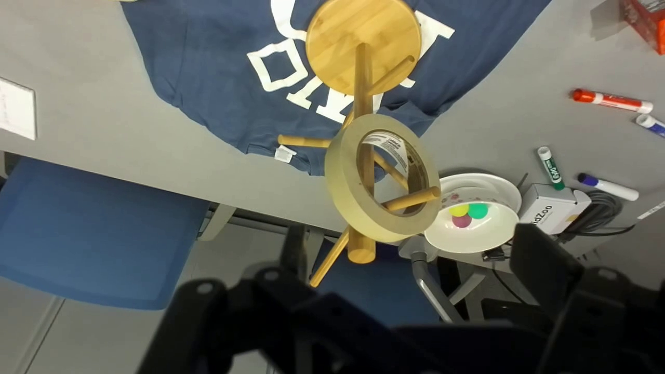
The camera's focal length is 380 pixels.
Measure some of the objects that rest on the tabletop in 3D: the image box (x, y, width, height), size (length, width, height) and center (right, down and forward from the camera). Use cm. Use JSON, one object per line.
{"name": "red marker", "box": [573, 89, 81, 25], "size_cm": [12.5, 1.5, 1.7], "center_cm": [42.3, -13.2, 57.7]}

